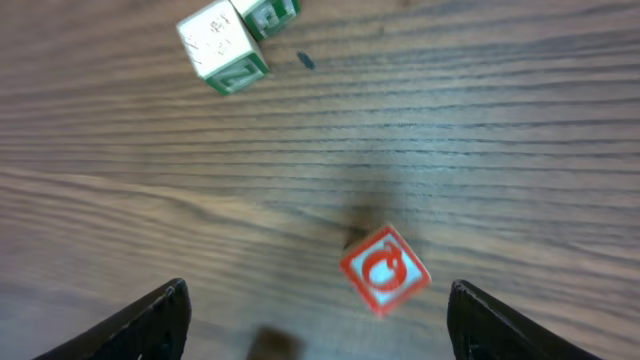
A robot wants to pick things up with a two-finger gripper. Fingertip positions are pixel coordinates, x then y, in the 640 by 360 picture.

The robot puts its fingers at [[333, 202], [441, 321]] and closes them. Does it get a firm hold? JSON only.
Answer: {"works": true}

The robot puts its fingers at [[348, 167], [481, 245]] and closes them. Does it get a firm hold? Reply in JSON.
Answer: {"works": false, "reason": "misses"}

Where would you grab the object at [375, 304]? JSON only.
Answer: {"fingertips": [[340, 292], [425, 232]]}

